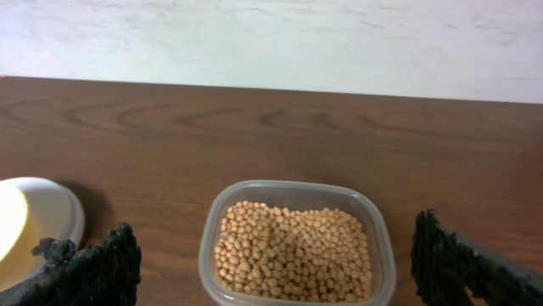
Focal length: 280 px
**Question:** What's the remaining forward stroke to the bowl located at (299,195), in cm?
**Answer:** 16.0 cm forward.

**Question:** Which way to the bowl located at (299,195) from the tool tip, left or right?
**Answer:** Right!

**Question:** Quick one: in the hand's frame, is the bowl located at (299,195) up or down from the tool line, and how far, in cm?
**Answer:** 8.4 cm down.

